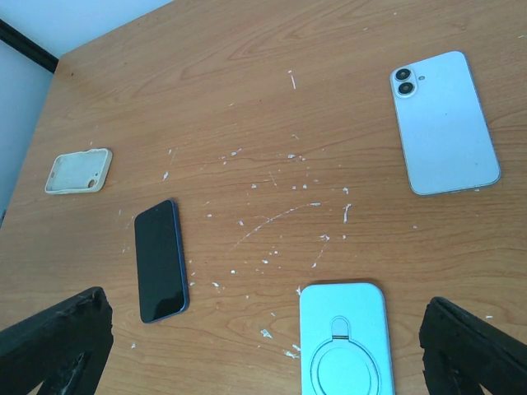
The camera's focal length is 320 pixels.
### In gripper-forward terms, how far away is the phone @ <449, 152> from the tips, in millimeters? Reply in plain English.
The remaining forward travel before the fingers are even with the phone @ <449, 152> is 207 millimetres.

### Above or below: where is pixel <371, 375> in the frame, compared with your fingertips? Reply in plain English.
In the frame, pixel <371, 375> is below the fingertips.

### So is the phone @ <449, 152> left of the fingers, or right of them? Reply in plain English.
Horizontally, the phone @ <449, 152> is offset from the gripper to the right.

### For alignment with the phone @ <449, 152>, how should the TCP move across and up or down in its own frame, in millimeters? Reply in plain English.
The sideways and vertical offset from the gripper's axis to the phone @ <449, 152> is 164 millimetres right and 26 millimetres down.

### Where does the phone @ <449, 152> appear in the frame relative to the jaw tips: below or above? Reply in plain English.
The phone @ <449, 152> appears above the jaw tips in the frame.

